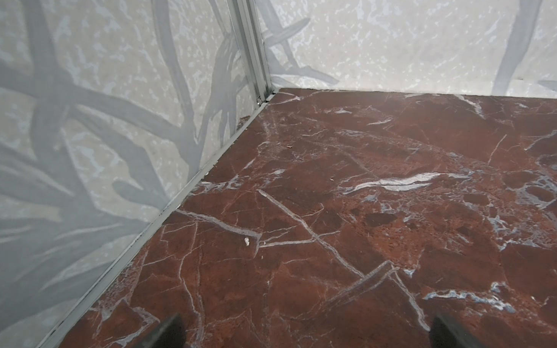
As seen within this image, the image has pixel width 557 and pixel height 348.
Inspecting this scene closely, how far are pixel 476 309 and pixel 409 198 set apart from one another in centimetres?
9.9

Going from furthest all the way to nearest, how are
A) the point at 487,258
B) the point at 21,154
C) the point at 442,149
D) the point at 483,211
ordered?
1. the point at 442,149
2. the point at 21,154
3. the point at 483,211
4. the point at 487,258

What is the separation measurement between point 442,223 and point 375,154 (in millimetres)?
106

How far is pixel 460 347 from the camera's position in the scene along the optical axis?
0.069 metres

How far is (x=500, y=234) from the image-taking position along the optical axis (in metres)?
0.184

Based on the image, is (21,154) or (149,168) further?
(149,168)

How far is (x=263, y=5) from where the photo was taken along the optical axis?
428 millimetres

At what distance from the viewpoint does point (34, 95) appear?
0.804 ft

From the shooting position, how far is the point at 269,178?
291 millimetres

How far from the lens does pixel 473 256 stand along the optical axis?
0.177 metres

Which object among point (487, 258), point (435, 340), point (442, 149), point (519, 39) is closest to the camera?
point (435, 340)

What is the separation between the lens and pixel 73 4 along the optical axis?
0.260 meters

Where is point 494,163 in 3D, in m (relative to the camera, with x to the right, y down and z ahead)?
(0.220, -0.010, 0.236)

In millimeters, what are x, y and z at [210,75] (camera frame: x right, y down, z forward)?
(-101, -139, 411)

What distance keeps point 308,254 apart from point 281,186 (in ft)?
0.284

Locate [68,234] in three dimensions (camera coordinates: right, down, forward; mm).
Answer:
(-204, 57, 276)

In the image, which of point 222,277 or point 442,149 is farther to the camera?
point 442,149

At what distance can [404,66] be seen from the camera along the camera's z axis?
0.387 metres

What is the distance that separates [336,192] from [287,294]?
0.107m

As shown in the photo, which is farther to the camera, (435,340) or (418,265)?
(418,265)

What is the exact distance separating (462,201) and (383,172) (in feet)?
0.252

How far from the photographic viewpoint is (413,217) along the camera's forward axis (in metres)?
0.213

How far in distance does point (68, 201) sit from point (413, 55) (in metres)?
0.461
